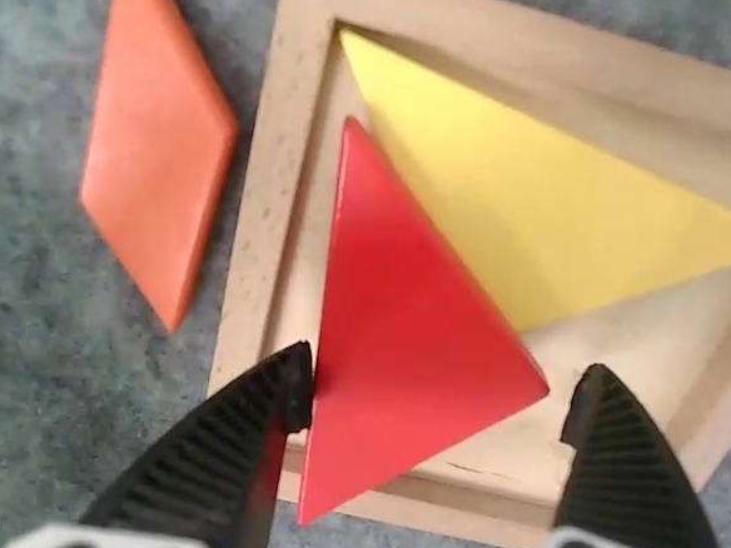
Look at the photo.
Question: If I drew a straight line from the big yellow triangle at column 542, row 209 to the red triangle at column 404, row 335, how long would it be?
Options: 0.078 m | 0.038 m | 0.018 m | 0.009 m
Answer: 0.038 m

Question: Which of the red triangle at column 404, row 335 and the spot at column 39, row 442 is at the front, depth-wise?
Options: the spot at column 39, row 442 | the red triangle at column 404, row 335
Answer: the red triangle at column 404, row 335

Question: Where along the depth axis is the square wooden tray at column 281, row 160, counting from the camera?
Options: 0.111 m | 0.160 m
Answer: 0.111 m

